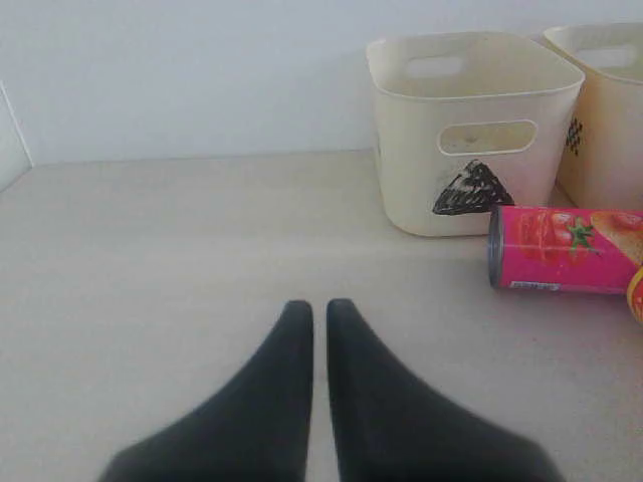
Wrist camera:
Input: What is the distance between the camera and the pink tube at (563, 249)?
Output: 0.360 m
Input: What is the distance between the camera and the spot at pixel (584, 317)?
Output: 0.383 m
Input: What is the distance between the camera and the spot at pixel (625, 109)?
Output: 0.419 m
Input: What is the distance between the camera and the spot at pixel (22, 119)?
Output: 0.699 m
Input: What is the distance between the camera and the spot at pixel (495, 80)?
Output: 0.602 m
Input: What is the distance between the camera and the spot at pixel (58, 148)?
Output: 0.719 m
